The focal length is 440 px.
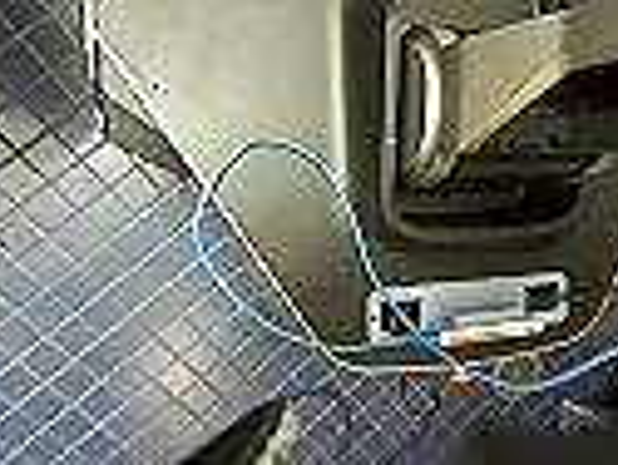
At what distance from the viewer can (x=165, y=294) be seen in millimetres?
710

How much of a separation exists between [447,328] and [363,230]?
0.394ft

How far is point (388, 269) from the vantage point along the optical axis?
1.342 ft

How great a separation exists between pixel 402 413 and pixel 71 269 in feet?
2.029

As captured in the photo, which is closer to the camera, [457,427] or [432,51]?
[432,51]

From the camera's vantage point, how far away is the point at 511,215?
0.433 metres

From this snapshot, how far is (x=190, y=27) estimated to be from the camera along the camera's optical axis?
1.194 feet

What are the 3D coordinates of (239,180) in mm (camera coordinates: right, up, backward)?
(-57, 43, -376)

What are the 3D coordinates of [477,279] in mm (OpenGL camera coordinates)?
(166, -47, -427)

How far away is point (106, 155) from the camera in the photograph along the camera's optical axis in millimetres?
663

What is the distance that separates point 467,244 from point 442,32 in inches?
7.64

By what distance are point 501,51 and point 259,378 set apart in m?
0.648

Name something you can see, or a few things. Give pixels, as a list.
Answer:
- thin blue cable (200, 225)

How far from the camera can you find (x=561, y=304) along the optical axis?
438 millimetres

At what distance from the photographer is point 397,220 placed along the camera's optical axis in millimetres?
376

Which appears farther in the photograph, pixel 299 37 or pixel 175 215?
pixel 175 215

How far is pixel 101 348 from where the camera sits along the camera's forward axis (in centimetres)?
69.8
